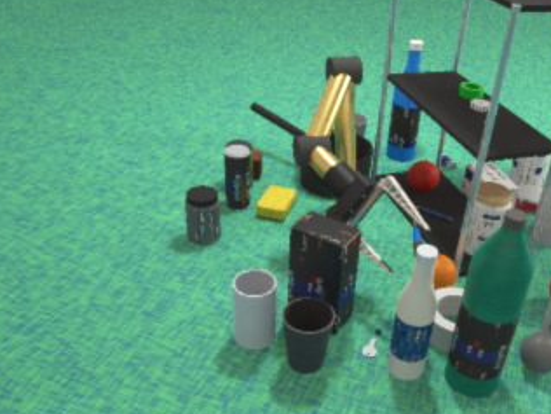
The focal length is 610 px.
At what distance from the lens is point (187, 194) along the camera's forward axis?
119.4cm

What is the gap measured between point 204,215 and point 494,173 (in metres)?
0.67

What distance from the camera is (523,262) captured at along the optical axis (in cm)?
77.9

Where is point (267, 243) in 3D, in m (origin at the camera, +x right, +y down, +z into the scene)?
(-0.015, 0.074, 1.241)

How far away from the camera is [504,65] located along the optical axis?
916mm

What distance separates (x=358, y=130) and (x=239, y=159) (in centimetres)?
38.4

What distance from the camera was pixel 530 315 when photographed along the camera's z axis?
3.482 feet

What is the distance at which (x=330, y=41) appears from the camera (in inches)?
93.67

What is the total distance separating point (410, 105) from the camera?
1471 millimetres

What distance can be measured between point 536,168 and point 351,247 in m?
0.68

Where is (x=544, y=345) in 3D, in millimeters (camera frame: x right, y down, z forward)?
(423, 218, 909)

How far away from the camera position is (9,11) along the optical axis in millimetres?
2451

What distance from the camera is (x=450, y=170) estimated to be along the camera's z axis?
4.971 feet

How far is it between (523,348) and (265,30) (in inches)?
71.61

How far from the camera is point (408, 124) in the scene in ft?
4.91

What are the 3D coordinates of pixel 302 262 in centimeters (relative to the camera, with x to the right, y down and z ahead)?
(4.3, 9.0, 98.7)
